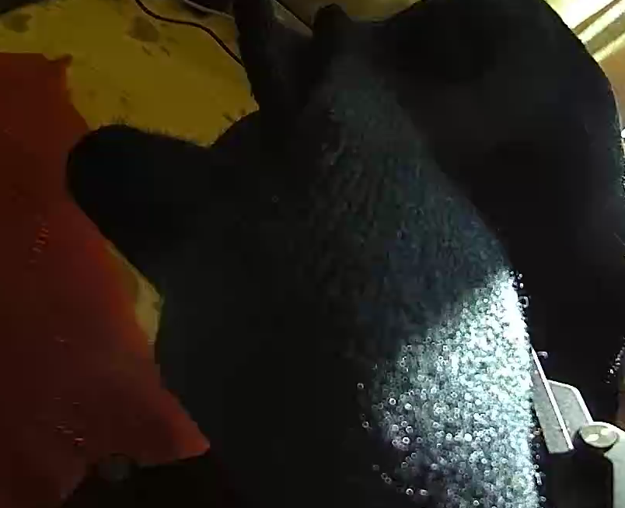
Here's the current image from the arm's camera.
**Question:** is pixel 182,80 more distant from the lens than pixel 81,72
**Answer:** yes

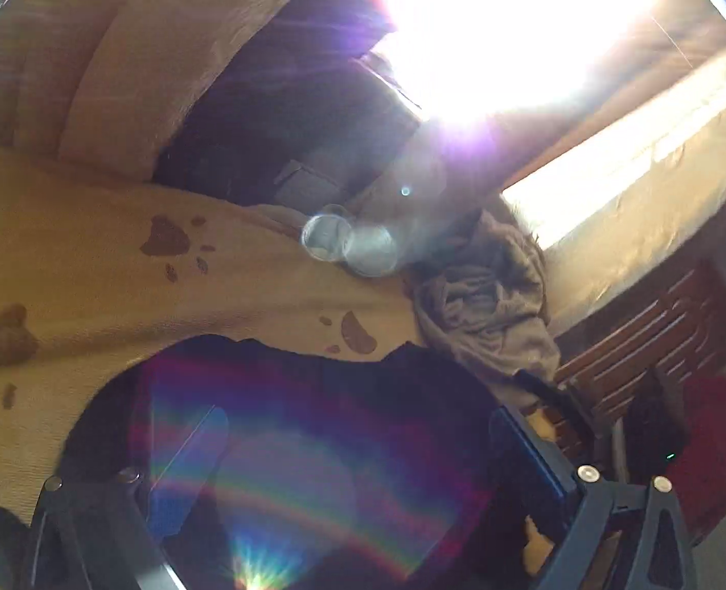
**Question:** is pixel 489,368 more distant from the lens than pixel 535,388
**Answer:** yes

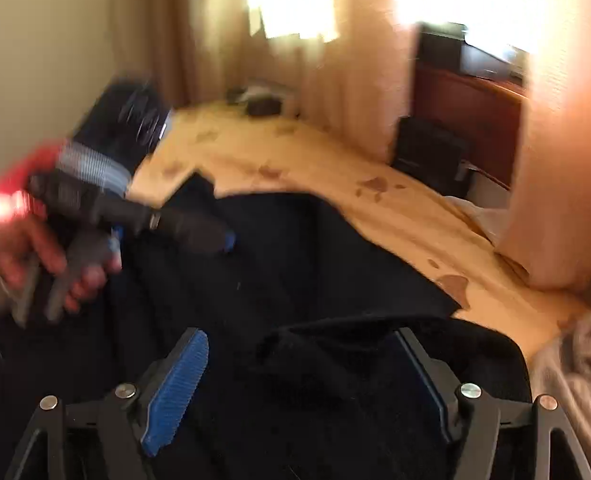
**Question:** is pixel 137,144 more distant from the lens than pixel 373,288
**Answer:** no

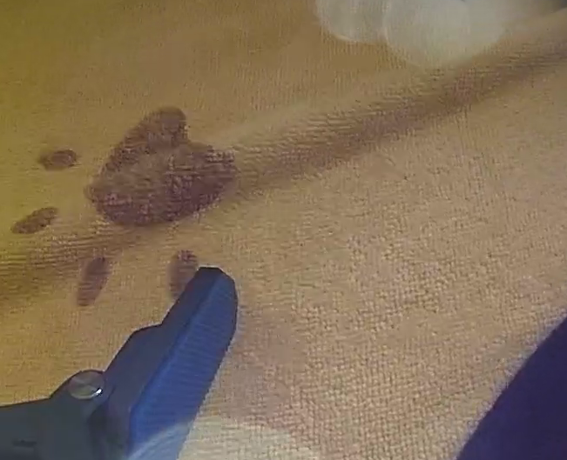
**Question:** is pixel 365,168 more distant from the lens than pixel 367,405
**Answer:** yes

